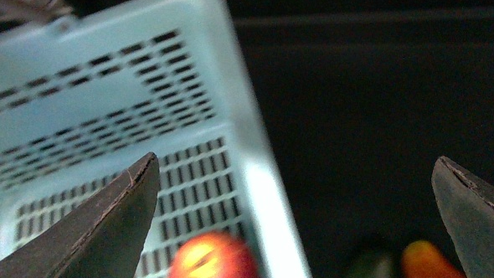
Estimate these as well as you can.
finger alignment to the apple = 0.052m left; 0.180m down
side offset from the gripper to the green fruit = 0.116m right
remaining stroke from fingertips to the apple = 0.084m
